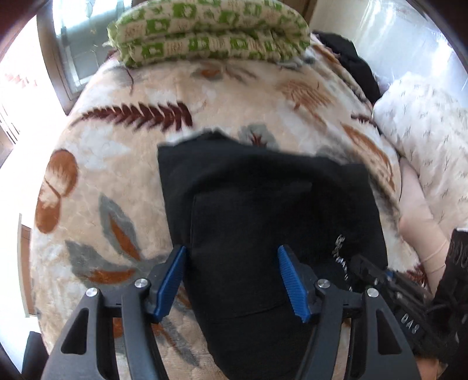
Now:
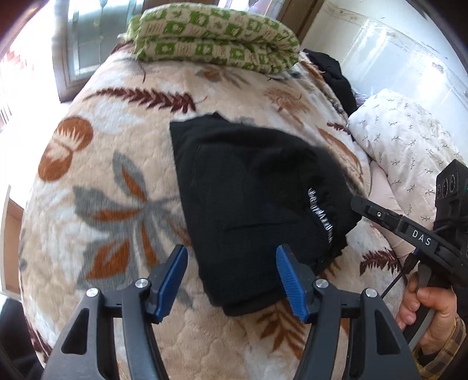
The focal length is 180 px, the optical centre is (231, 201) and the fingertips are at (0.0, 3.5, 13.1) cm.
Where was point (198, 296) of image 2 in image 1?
[205, 356]
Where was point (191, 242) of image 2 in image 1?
[193, 307]
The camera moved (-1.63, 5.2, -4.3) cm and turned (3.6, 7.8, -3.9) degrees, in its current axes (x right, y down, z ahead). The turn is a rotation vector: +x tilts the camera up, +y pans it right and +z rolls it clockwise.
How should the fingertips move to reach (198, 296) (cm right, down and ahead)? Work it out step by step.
Match in image 1: (205, 356)
Lens distortion: too large to triangulate
Depth by eye: about 13.6 cm
Right of the camera: about -2.8 cm
Down from the camera: about 8.1 cm
Offset = (right, down, depth) - fingertips = (-2.8, 8.1, 13.6) - (0.0, 3.5, 13.1) = (-2.8, 4.6, 0.5) cm
Between the fingers? no
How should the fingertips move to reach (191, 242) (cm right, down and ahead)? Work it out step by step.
Match in image 1: (193, 307)
Lens distortion: too large to triangulate
Depth by eye: about 14.3 cm
Right of the camera = (x - centre x) * depth / focal length = (191 - 231) * 14.3 / 180 = -3.2 cm
Down from the camera = (y - centre y) * depth / focal length = (242 - 201) * 14.3 / 180 = 3.3 cm
Offset = (right, down, depth) - fingertips = (-3.2, 3.3, 14.3) - (0.0, 3.5, 13.1) = (-3.2, -0.2, 1.2) cm
Between the fingers? maybe
